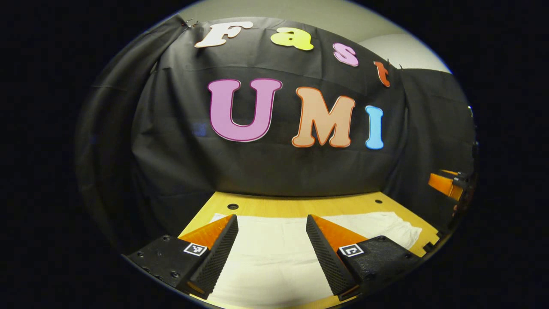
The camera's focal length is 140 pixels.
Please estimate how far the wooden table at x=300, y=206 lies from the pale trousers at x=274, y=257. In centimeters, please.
About 34.4 centimetres
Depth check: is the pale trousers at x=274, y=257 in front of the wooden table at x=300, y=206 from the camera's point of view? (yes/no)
Yes
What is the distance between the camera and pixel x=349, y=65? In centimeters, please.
About 52.9 centimetres
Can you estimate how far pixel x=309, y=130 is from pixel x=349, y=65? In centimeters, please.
About 54.1 centimetres
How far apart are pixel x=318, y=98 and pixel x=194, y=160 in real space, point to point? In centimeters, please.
About 69.7 centimetres
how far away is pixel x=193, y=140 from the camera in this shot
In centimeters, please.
About 58.8 centimetres
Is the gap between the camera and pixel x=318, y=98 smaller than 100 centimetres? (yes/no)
Yes
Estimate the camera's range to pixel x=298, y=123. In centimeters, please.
About 58.8 centimetres
